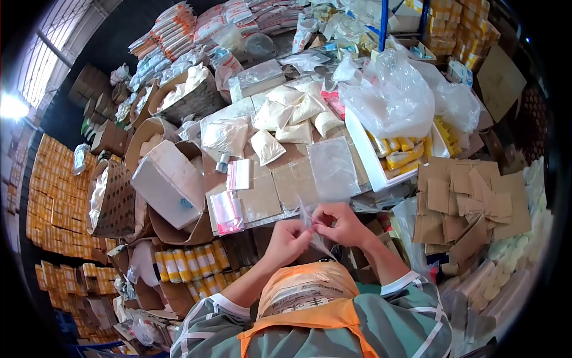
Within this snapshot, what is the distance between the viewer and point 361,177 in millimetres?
889

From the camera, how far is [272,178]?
1020mm

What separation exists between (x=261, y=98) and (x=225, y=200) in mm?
714

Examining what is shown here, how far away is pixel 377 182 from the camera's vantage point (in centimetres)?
76.1

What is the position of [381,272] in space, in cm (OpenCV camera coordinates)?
(23.5, 23.8, 32.3)

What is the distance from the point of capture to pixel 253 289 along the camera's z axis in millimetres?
311

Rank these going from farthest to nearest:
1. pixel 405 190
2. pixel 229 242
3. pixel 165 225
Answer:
pixel 229 242 > pixel 165 225 > pixel 405 190

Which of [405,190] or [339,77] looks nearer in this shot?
[405,190]

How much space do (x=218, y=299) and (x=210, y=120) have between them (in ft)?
3.937

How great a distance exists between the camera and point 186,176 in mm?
1168

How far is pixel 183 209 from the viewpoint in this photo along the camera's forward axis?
51.13 inches

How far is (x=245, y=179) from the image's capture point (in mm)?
1027

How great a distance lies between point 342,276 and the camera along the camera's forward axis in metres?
0.543

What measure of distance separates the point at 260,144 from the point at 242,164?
16.1 cm

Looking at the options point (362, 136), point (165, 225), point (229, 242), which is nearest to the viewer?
point (362, 136)

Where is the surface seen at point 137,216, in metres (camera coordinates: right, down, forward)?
(-1.147, 0.380, 1.105)

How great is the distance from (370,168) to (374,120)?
25.7 cm

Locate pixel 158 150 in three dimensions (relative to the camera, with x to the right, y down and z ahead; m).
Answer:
(-0.808, -0.120, 1.029)

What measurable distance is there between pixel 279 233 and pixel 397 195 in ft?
2.853

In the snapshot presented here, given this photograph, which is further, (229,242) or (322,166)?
(229,242)

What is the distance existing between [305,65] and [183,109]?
1270mm

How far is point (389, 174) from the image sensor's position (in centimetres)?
74.6
